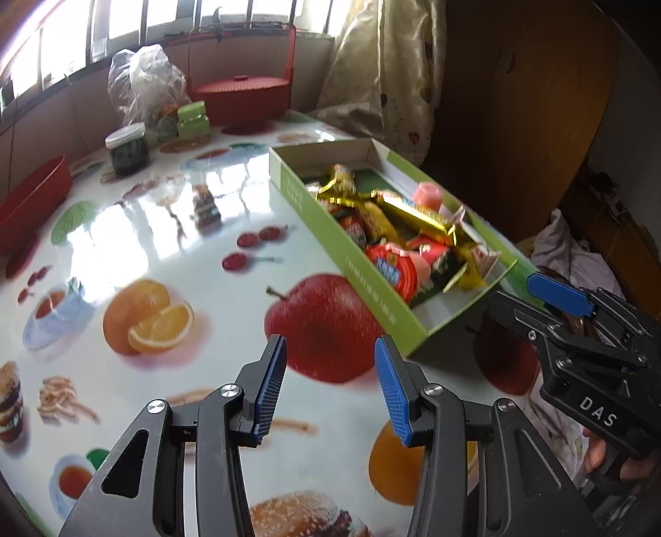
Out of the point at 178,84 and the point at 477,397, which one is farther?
the point at 178,84

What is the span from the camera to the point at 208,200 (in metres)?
0.238

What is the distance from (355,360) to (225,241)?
144 mm

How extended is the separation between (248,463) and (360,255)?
14.7cm

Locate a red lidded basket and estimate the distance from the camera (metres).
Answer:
[244, 97], 0.361 metres

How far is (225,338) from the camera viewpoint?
15.4 centimetres

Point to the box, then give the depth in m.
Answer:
(372,306), 0.176 m

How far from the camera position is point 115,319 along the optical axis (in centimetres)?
14.2

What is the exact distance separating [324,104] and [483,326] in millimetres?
768

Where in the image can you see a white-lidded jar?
(126,149)

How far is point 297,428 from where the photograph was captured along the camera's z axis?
0.126m

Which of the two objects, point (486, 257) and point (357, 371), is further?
point (486, 257)

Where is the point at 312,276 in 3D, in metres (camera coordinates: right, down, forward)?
(-0.013, -0.001, 0.195)

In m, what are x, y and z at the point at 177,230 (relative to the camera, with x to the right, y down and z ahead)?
(-0.142, -0.045, 0.206)

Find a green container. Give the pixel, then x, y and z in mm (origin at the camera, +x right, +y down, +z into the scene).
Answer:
(192, 120), at (-219, -253, 309)

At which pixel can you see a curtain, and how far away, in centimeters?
(384, 70), 52.2 centimeters

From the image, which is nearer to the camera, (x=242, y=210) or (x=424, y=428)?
(x=424, y=428)

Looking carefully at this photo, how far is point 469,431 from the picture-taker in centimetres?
6.2

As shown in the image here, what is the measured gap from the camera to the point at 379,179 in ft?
0.977

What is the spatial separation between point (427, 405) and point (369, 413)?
0.077 m

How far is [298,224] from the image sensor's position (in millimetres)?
229

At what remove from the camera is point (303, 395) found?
13.9 cm

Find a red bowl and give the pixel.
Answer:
[33,198]
